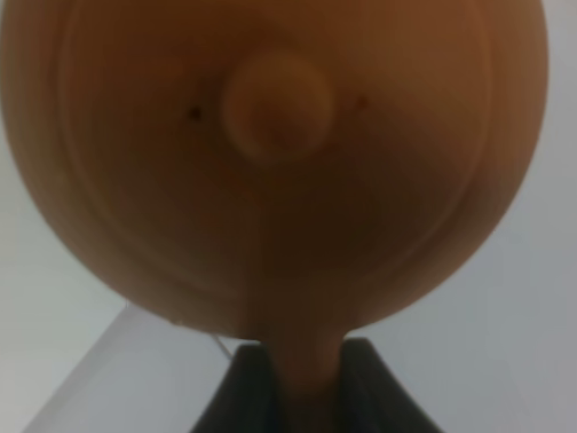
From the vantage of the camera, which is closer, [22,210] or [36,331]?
[22,210]

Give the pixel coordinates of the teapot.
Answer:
[274, 126]

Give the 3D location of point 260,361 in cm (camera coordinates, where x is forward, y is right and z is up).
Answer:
(10.7, -0.4, -2.2)

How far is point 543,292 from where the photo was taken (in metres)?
0.424

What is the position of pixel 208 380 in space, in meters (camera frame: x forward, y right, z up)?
(0.484, -0.055, -0.113)

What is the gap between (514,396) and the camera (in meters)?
0.454

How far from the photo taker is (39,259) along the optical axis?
1.056ft

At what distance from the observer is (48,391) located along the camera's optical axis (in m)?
0.499

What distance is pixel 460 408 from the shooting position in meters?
0.486

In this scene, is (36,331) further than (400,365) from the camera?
No

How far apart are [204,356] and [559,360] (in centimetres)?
22.8

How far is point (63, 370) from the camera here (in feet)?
1.585

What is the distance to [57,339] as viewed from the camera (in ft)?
1.397

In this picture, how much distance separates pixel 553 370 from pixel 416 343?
0.091 metres

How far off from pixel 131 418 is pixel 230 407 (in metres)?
0.439

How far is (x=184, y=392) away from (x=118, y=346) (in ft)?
0.189

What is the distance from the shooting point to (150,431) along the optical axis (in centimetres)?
49.5

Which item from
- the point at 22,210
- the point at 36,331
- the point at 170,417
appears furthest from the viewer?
the point at 170,417
